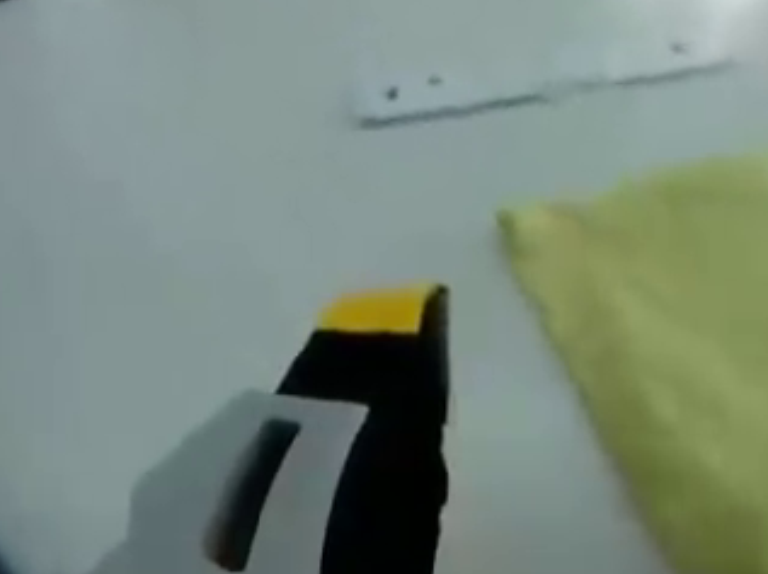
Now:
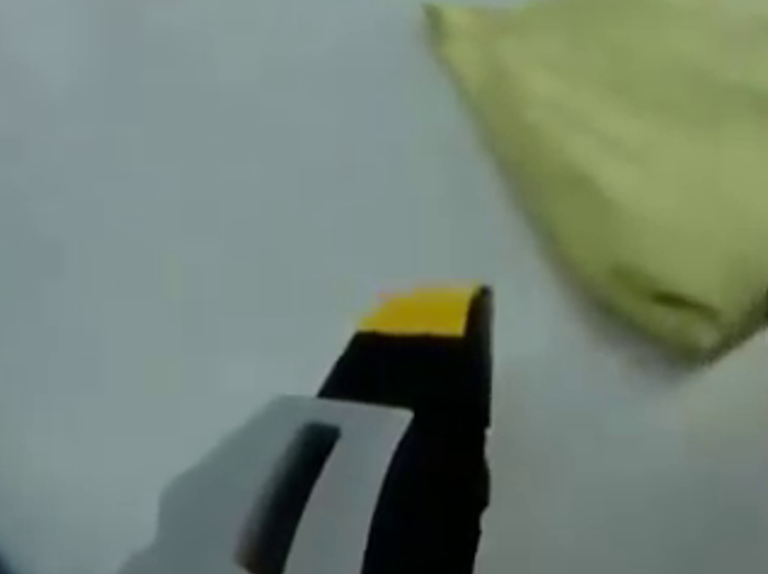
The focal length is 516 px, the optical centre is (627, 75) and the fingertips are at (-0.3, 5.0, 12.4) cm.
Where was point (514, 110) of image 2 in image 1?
[606, 359]
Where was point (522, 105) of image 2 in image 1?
[614, 350]
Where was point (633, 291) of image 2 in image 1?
[720, 556]
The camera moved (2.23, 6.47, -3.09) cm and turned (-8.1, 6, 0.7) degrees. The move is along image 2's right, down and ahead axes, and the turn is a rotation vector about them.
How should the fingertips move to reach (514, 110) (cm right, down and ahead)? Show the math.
Same point in image 1: (606, 359)
Lens distortion: too large to triangulate
Depth by eye ≈ 21.1 cm
Right of the camera = (x − centre x) × depth / focal length = (514 − 627) × 21.1 / 516 = -4.6 cm
Down from the camera = (y − centre y) × depth / focal length = (110 − 75) × 21.1 / 516 = 1.4 cm
From the fingertips = (right, down, depth) − fingertips = (-4.6, 1.4, 21.1) − (-0.3, 5.0, 12.4) = (-4.3, -3.6, 8.7) cm
Between the fingers? no
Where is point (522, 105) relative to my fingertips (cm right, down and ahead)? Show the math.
Same point in image 1: (614, 350)
Lens distortion: too large to triangulate
Depth by eye ≈ 21.5 cm
Right of the camera = (x − centre x) × depth / focal length = (522 − 627) × 21.5 / 516 = -4.4 cm
Down from the camera = (y − centre y) × depth / focal length = (105 − 75) × 21.5 / 516 = 1.2 cm
From the fingertips = (right, down, depth) − fingertips = (-4.4, 1.2, 21.5) − (-0.3, 5.0, 12.4) = (-4.1, -3.8, 9.1) cm
Between the fingers? no
